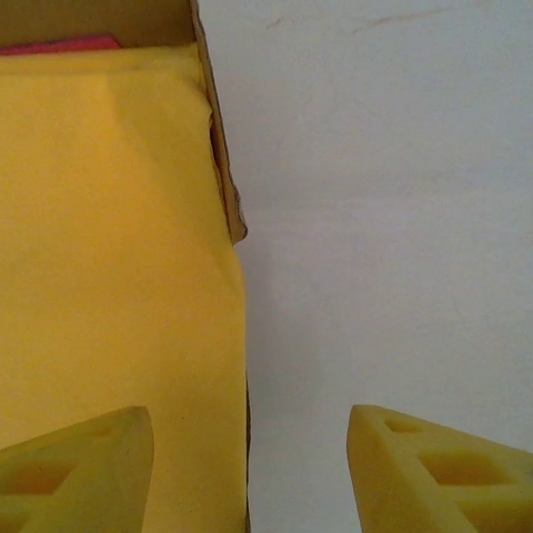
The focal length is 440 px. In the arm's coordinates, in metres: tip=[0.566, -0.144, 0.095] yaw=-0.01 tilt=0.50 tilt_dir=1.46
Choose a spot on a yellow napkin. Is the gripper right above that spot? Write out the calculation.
Yellow napkin: at (66, 289)
Spot straight below the gripper: (243, 388)
Error right in the picture ≈ -0.053 m
Error up in the picture ≈ 0.030 m
Picture right, in the arm's axes = (cos(yaw), sin(yaw)) = (cos(-0.01), sin(-0.01)) = (1.000, -0.010)
Picture up, in the arm's axes = (-sin(yaw), cos(yaw)) = (0.010, 1.000)
Move = error right × picture right + error up × picture up = -0.053 × (1.000, -0.010) + 0.030 × (0.010, 1.000) = (-0.053, 0.031) m
New position = tip + move = (0.566, -0.144) + (-0.053, 0.031) = (0.513, -0.113) m
Length of the move = √((-0.053)² + 0.031²) = 0.061 m
Lined up (within 0.02 m)? 0.061 ≥ 0.02, so no
